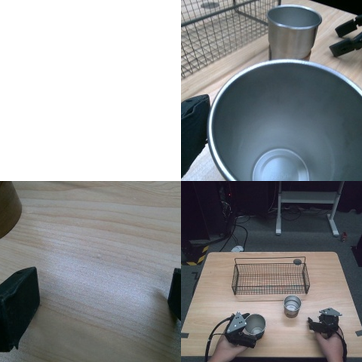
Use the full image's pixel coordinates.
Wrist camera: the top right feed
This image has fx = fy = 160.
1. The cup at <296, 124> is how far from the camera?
The depth is 0.148 m.
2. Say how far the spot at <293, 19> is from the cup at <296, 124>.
Estimated: 0.187 m.
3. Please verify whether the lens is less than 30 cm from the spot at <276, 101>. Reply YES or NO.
YES.
